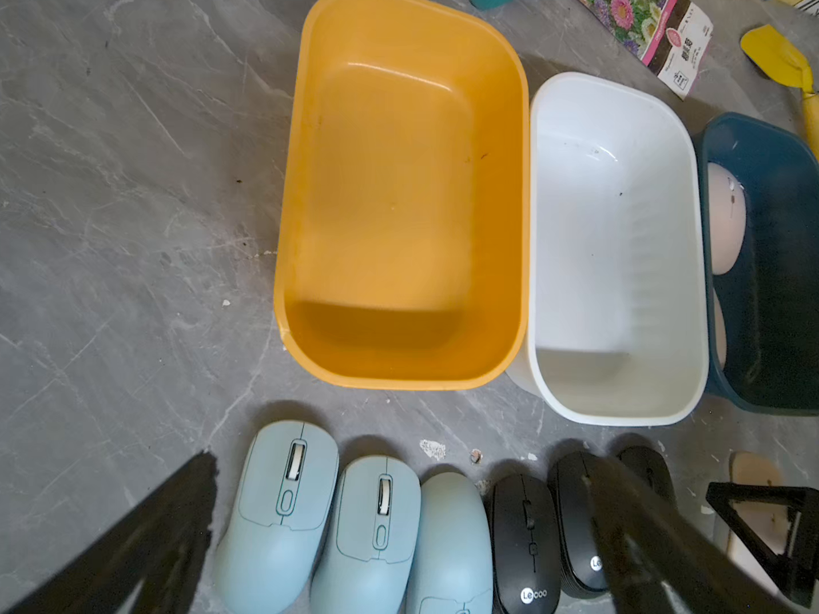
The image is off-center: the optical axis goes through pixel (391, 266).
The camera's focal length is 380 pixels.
Input: Please report the offset of the black mouse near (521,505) from the fingertips as a signed x, y, z triple in centimetres along the camera axes x right, y down, z forward.
Output: 9.2, 12.0, 18.9
